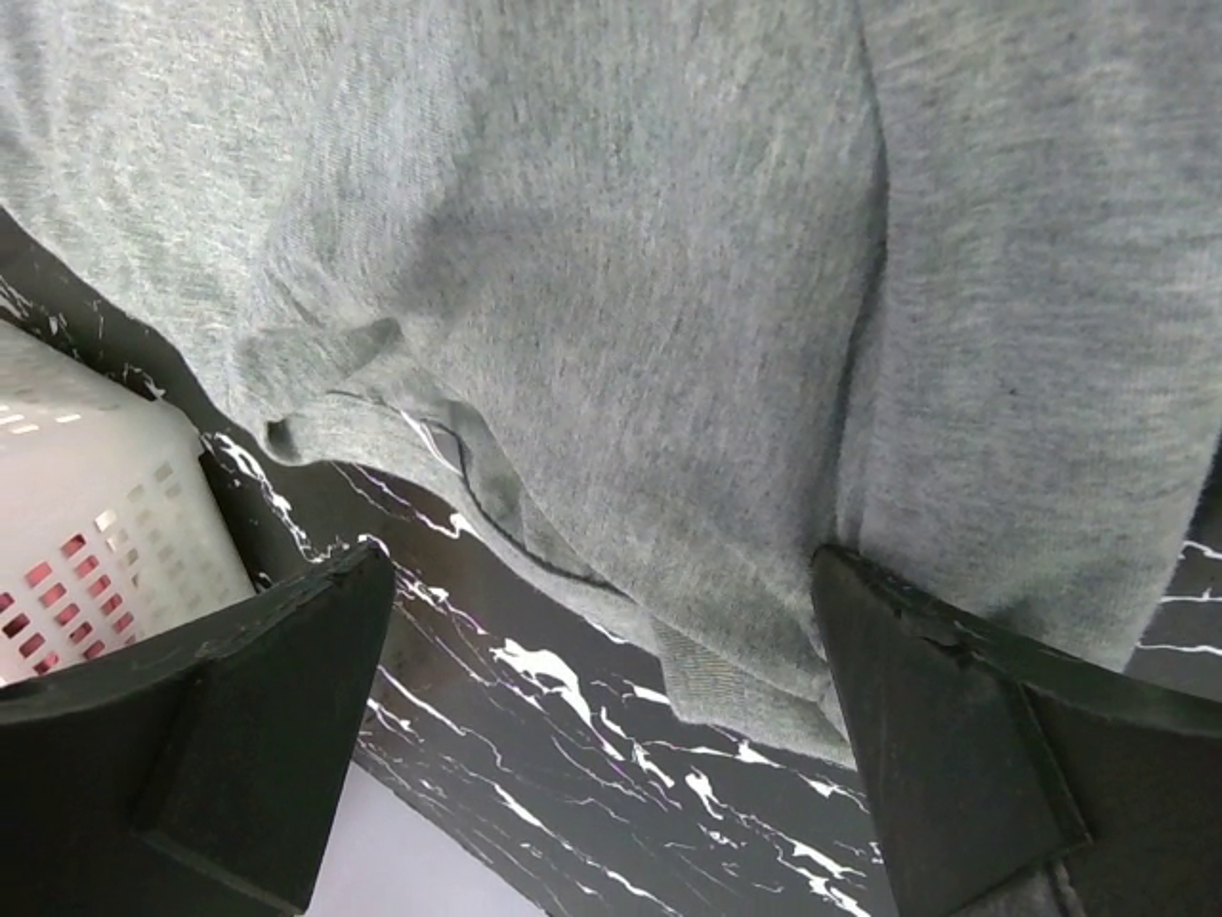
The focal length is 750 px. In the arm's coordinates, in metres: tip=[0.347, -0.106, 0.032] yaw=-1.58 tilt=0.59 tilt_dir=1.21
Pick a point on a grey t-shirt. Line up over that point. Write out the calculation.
Grey t-shirt: at (745, 285)
Where the gripper would land: (628, 535)
Offset right in the picture ≈ 0.015 m
Offset up in the picture ≈ 0.056 m
Picture right, in the arm's axes = (cos(yaw), sin(yaw)) = (cos(-1.58), sin(-1.58)) = (-0.009, -1.000)
Picture up, in the arm's axes = (-sin(yaw), cos(yaw)) = (1.000, -0.009)
Move = offset right × picture right + offset up × picture up = 0.015 × (-0.009, -1.000) + 0.056 × (1.000, -0.009) = (0.056, -0.016) m
Target = tip + move = (0.347, -0.106) + (0.056, -0.016) = (0.403, -0.122) m
Distance to move = √(0.056² + (-0.016)²) = 0.058 m
Lined up before the move (within 0.02 m)? 0.058 ≥ 0.02, so no
